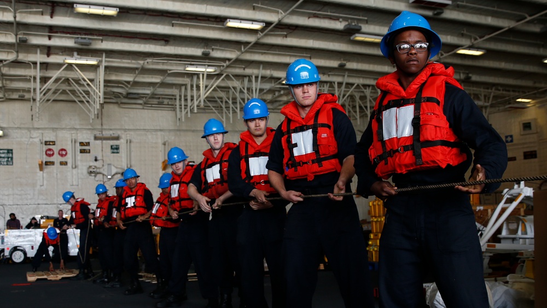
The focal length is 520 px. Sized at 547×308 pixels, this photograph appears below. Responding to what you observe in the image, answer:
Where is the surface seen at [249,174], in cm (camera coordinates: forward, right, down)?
(516, -24, 21)

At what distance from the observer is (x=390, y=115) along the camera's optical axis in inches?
110

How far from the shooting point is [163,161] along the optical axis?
2427 cm

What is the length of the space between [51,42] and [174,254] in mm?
11031

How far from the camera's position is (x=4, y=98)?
21891 millimetres

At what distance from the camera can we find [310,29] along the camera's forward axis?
16.1m

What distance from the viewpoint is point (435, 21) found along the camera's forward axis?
15.7 meters

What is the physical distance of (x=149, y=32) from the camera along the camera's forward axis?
15.1m

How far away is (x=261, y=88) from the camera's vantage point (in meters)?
22.6

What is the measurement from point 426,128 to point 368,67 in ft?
57.8

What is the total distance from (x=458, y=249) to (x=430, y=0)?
12442 mm

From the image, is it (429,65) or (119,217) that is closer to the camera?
(429,65)

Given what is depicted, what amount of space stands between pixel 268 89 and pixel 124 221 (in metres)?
12.3

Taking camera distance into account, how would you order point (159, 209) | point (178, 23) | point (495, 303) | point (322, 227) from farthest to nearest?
point (178, 23) > point (159, 209) > point (495, 303) > point (322, 227)

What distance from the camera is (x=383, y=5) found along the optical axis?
1371 cm

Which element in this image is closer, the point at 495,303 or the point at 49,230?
the point at 495,303

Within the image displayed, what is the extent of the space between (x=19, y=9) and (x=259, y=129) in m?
11.5

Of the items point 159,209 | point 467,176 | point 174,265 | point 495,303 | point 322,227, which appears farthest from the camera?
point 467,176

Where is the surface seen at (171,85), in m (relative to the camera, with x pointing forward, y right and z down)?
(22.36, -4.39, -2.97)

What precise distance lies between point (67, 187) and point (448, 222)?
902 inches

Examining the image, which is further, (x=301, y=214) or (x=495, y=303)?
(x=495, y=303)

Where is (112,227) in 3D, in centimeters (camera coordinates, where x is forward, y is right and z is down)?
(1184, -367, 167)

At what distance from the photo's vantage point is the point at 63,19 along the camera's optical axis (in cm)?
1428
